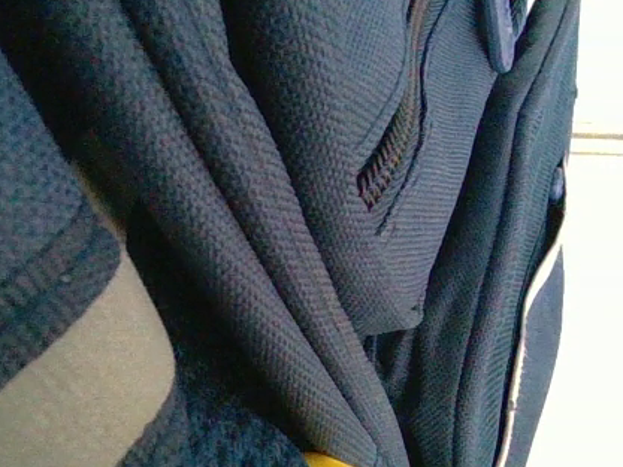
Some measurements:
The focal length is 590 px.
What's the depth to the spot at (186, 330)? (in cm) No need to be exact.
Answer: around 7 centimetres
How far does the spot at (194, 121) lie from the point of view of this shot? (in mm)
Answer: around 67 millimetres
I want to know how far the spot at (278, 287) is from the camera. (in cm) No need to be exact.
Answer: around 8 centimetres
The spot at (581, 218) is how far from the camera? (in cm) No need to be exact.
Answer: around 67 centimetres
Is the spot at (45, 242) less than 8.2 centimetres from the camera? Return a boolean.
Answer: true
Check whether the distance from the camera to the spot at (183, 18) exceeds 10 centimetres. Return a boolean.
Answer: false
